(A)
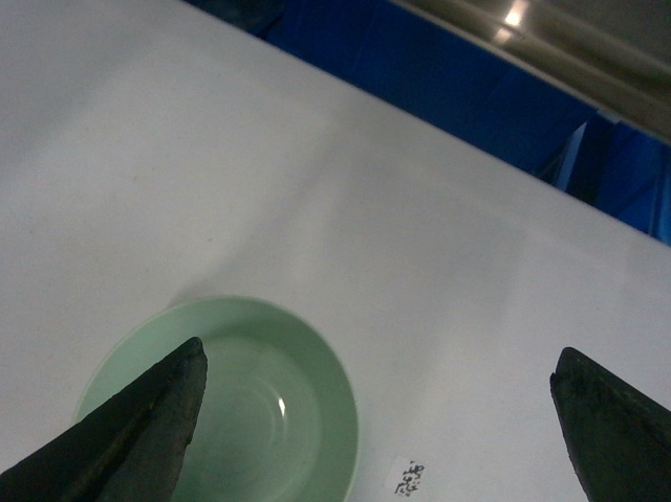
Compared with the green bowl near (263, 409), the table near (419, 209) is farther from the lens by 2.7 in.
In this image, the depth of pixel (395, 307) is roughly 10.3 in.
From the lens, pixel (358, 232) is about 10.9 in away.
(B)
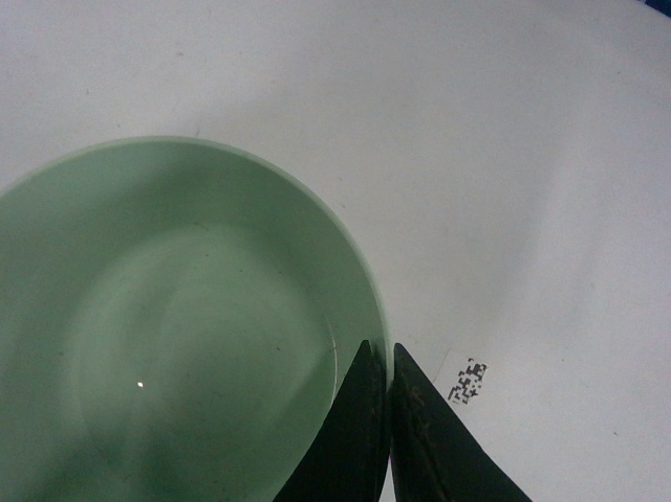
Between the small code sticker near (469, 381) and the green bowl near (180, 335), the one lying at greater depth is the small code sticker.
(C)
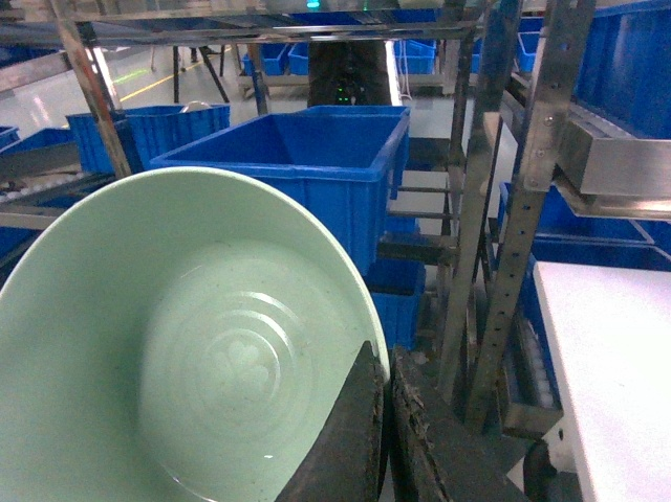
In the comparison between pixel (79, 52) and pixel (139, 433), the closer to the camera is pixel (139, 433).
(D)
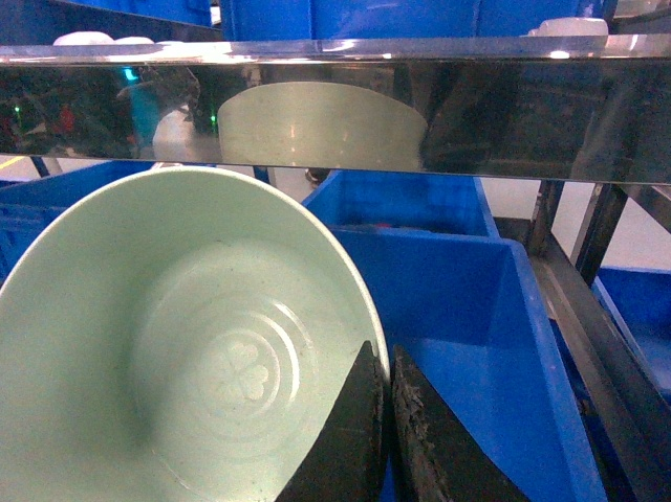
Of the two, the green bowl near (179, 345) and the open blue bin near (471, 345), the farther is the open blue bin.
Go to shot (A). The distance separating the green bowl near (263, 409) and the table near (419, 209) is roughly 6.5 in.
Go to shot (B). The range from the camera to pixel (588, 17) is 8.6 in.
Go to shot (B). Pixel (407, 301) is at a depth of 6.5 in.
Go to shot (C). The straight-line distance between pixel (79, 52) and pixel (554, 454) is 40.4 in.
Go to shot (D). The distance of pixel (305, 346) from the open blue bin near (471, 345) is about 20.5 in.
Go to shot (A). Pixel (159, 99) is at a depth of 11.2 in.
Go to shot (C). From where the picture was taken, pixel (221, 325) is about 5.8 in away.
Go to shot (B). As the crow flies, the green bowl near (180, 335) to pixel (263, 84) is 4.3 in.
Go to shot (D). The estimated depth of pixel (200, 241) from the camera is 5.4 in.
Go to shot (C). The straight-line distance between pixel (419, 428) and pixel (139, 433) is 4.7 in.
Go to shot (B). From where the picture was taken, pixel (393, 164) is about 7.0 in away.
